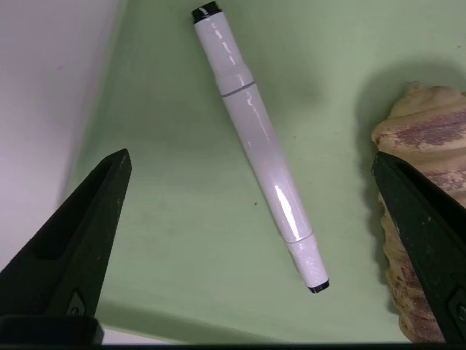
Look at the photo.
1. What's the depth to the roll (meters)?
Roughly 0.133 m from the viewpoint.
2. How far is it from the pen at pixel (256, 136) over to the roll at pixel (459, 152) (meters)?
It's about 0.084 m.
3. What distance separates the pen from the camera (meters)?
The pen sits about 0.154 m away.
